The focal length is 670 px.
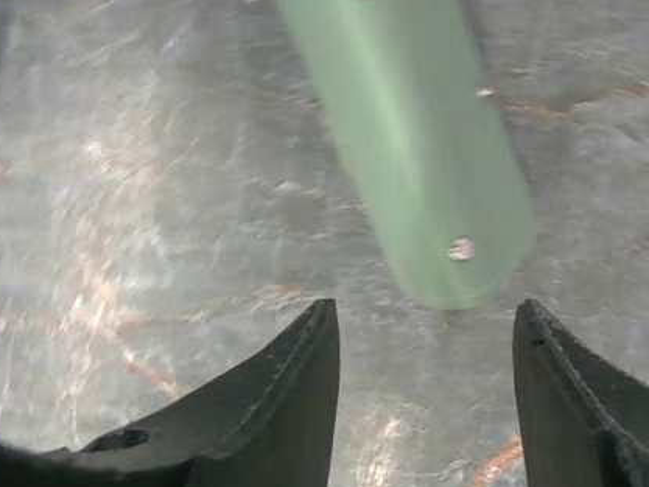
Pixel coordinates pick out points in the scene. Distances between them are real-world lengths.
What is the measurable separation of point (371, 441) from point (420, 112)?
5.55 inches

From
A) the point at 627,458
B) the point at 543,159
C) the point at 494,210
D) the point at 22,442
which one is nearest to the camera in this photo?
the point at 627,458

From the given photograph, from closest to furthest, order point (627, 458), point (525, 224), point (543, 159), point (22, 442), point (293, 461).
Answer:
point (627, 458)
point (293, 461)
point (525, 224)
point (543, 159)
point (22, 442)

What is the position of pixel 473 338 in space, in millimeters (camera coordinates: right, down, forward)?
(58, 36, 253)

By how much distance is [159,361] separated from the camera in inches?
10.26

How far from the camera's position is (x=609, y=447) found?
0.07m

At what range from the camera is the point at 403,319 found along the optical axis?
25.3cm

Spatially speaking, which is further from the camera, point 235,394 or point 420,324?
point 420,324

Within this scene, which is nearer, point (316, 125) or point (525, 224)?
point (525, 224)

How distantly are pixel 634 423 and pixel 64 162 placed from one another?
22.3cm

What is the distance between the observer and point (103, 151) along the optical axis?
0.25 m

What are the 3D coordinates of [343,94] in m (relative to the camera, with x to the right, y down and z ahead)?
(0.006, -0.041, 0.184)

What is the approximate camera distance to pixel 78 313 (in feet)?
0.85

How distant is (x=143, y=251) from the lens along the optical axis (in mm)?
255

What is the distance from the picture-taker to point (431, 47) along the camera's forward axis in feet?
0.58

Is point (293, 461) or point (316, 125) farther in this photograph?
point (316, 125)

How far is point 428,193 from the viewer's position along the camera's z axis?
17.5 centimetres

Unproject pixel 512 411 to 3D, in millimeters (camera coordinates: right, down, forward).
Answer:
(74, 66, 256)

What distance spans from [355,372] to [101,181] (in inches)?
4.51

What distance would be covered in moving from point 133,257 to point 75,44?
0.250 ft

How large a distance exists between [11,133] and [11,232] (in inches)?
1.37

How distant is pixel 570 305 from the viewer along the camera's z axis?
0.25 meters

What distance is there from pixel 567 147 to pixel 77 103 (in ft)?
0.58
